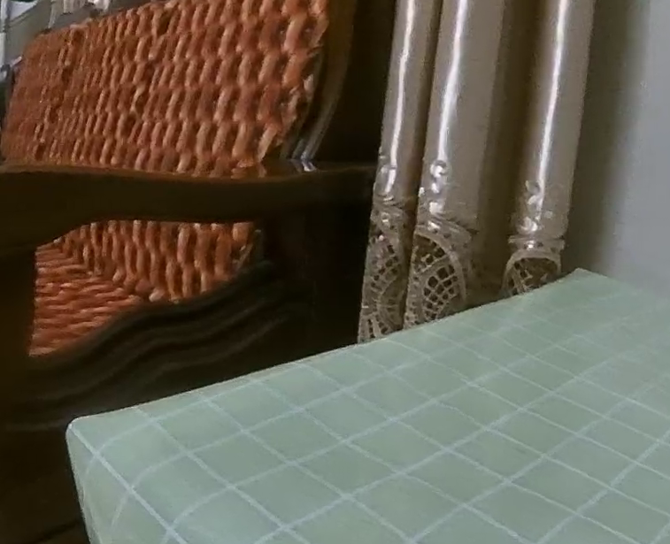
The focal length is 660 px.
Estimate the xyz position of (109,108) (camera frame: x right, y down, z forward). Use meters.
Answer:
(-0.443, -0.332, 1.224)

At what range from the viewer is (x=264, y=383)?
36.4 centimetres

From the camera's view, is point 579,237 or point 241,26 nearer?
point 579,237

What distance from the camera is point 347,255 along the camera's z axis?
2.551ft

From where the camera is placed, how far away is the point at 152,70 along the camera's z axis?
112.0 cm

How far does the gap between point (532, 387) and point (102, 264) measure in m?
0.929

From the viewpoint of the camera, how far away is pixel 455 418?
33.5 cm

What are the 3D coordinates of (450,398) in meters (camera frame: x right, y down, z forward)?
(0.063, 0.069, 0.356)

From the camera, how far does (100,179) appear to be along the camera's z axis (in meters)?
0.560

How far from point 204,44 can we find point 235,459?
853 mm

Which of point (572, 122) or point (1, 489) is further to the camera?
point (572, 122)

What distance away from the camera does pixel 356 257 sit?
78.7 centimetres

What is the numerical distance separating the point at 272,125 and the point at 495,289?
341mm

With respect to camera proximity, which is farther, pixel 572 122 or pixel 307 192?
pixel 307 192

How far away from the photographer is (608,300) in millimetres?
560

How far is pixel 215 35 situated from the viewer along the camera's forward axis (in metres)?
0.974

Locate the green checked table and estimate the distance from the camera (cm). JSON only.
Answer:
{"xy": [491, 436], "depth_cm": 32.0}

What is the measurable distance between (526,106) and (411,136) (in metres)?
0.127
